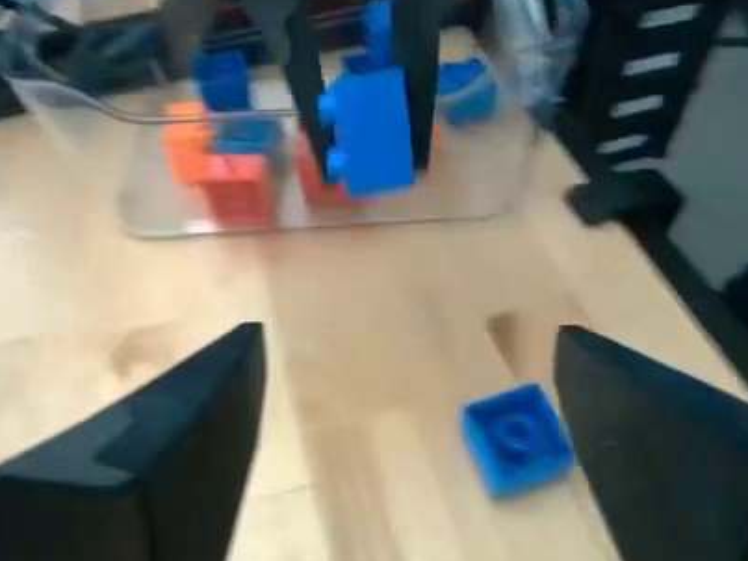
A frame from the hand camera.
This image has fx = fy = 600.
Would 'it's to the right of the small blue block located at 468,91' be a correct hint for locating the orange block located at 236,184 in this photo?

No.

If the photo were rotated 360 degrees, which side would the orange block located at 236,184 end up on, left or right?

Left.

